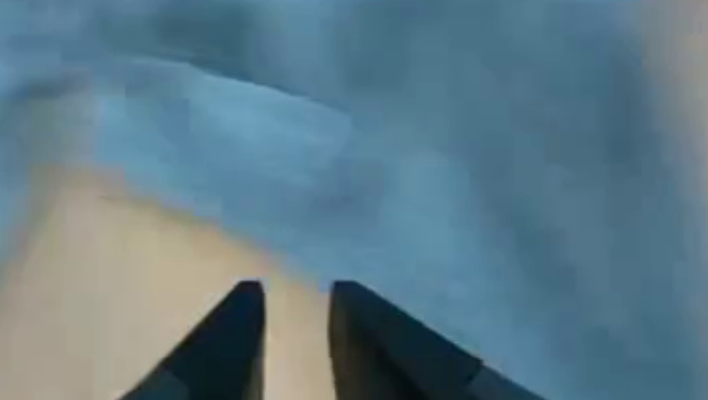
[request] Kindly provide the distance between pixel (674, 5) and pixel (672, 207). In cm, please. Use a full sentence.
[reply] The actual distance between pixel (674, 5) and pixel (672, 207) is close to 4.7 cm.
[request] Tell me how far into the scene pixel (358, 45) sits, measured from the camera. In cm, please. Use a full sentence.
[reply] The distance between the lens and pixel (358, 45) is 19.2 cm.
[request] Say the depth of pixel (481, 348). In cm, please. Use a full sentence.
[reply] The depth of pixel (481, 348) is 16.7 cm.
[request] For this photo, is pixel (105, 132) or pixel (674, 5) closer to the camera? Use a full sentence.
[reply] Pixel (105, 132) and pixel (674, 5) differ in depth, and the closer of them is pixel (674, 5).
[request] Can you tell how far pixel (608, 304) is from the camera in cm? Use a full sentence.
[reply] The distance from the camera to pixel (608, 304) is 15.8 cm.
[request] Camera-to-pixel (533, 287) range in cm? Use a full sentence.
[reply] Pixel (533, 287) is at a depth of 16.5 cm.
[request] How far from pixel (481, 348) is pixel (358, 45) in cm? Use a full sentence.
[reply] A straight line from pixel (358, 45) to pixel (481, 348) would be 9.0 cm long.
